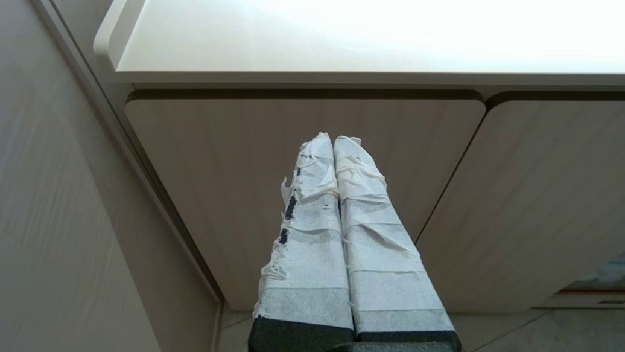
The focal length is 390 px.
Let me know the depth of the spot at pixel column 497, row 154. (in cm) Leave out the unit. 51.5
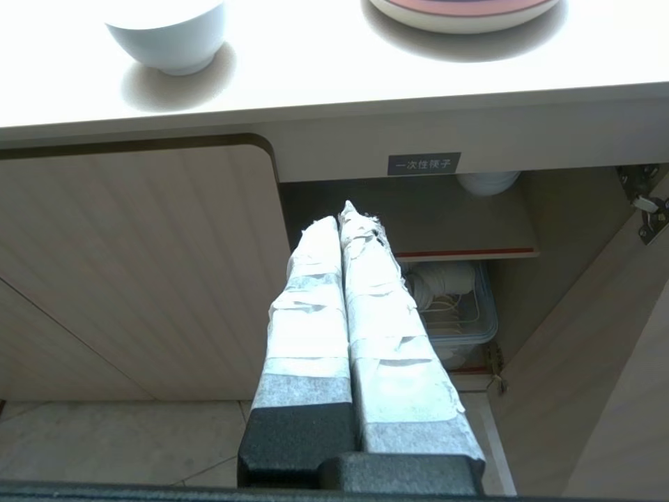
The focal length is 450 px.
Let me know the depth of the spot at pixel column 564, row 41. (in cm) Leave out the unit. 38.7
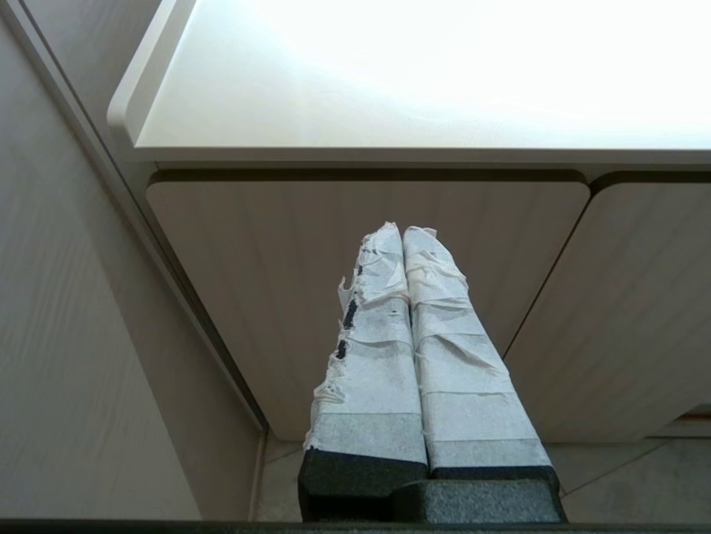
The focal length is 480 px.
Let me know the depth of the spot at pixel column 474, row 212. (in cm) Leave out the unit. 46.1
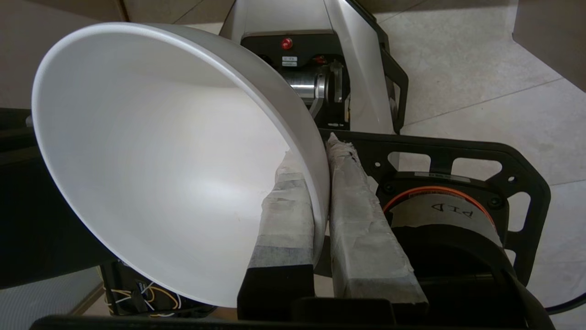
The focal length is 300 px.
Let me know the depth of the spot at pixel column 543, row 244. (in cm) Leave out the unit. 103.7
